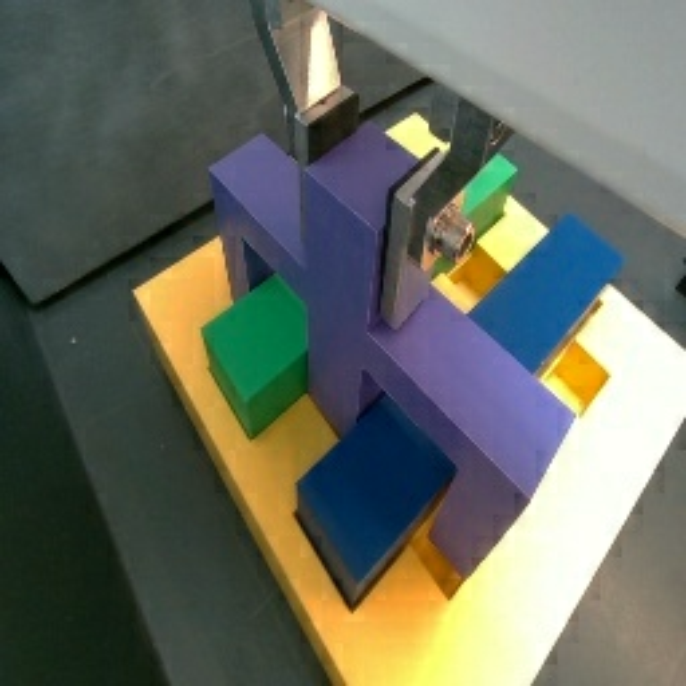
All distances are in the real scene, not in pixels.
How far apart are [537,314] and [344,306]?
0.370ft

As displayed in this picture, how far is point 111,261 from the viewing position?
0.312 metres

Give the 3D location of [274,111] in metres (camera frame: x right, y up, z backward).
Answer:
(-0.051, 0.150, -0.357)

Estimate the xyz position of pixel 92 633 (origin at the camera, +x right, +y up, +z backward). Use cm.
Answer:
(-9.9, -8.8, -17.0)

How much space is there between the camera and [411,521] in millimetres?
156

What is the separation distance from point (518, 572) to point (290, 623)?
0.366 feet

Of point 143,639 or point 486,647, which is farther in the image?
point 143,639

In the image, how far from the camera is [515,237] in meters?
0.270

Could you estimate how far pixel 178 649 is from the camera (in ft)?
0.669

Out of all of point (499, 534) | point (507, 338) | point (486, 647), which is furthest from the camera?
point (507, 338)

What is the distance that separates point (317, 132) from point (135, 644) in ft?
0.616

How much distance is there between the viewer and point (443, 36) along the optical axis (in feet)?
0.244

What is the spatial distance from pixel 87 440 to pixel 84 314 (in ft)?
0.248

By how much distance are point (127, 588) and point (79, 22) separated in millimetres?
275

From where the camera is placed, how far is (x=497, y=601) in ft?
0.563

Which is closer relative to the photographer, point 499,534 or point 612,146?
point 612,146

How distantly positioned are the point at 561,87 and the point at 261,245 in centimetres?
12.9

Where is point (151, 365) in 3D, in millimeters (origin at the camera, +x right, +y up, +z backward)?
(-121, -10, -275)

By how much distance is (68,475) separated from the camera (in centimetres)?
22.1

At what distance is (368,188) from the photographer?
126 mm

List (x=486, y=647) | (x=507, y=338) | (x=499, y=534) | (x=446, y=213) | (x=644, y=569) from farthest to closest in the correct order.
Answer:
(x=644, y=569) > (x=507, y=338) > (x=486, y=647) > (x=499, y=534) > (x=446, y=213)

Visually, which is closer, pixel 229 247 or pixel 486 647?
pixel 486 647

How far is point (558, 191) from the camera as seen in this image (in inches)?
14.93
